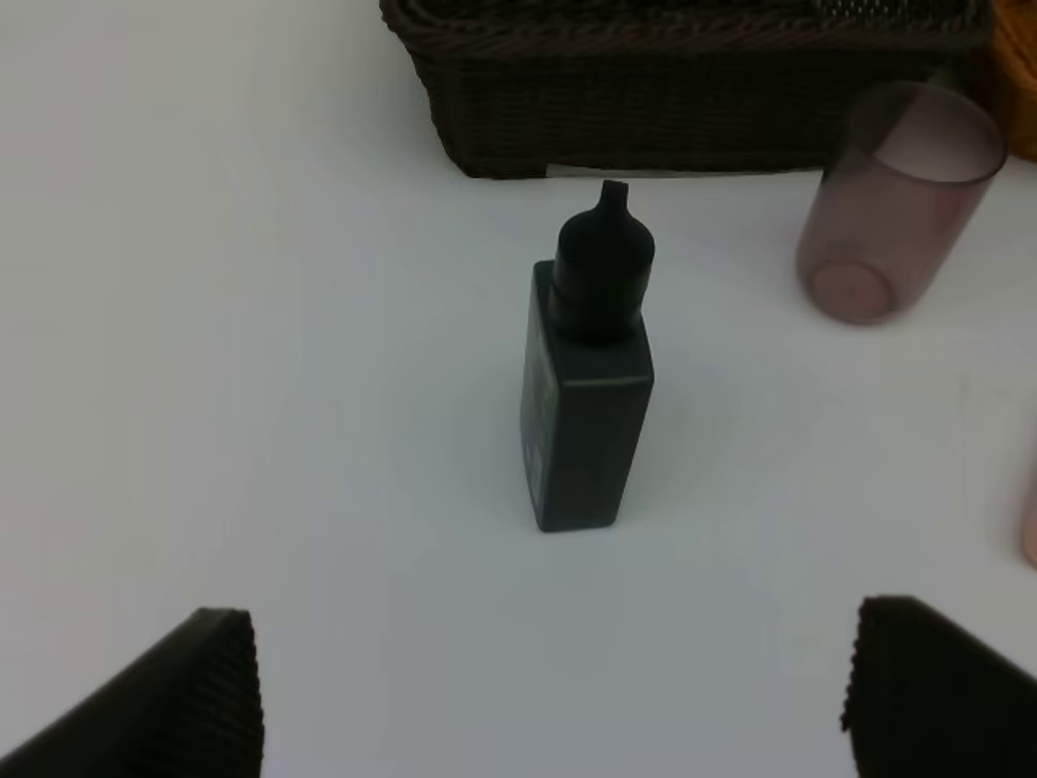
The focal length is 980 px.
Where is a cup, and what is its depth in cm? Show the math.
Pixel: (900, 201)
Endpoints: (830, 165), (954, 242)
Size in the image = √((954 - 830)² + (242 - 165)²) = 146 px
Real size ≈ 6.5 cm
Distance = focal length · real size / size in the image = 980 · 6.5 / 146 = 43.6 cm
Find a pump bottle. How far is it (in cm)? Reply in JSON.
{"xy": [587, 397], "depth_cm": 33.3}
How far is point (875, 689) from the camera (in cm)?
11.5
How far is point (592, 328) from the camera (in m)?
0.330
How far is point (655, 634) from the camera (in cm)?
38.7
